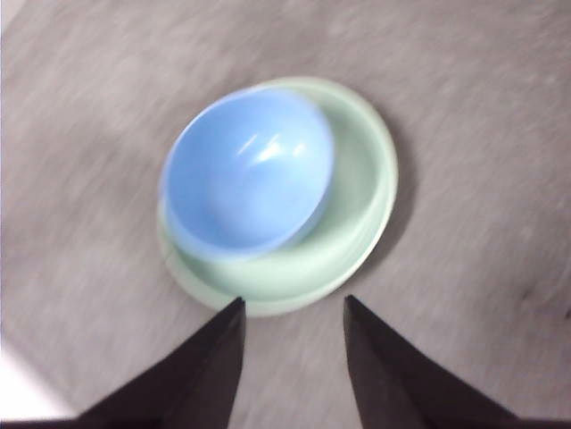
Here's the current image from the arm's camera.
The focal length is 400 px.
**What's the camera's distance to the bowl @ column 245, row 174 in cm? Reply in plain English.**
34.1 cm from the camera.

**Could you work out the distance between the spot at pixel column 268, row 173 and the bowl @ column 245, row 174 in cm? Reply in plain English.**
Just about 2.0 cm.

**How far is the spot at pixel column 334, row 48 from where the picture was taken in cm? Reply in plain English.**
Depth: 37.1 cm.

**Nearer to camera: the spot at pixel column 549, row 332, or the spot at pixel column 26, row 321? Reply in plain English.**
Going with the spot at pixel column 549, row 332.

**what is the distance from camera to the spot at pixel column 33, row 230 minus the distance to the spot at pixel column 268, row 173
In cm, please. Reply in plain English.**
Looks like 9.3 cm.

**How far off is the spot at pixel column 198, row 141 from whoever took this picture in cm? Reply in plain English.**
About 32.6 cm.

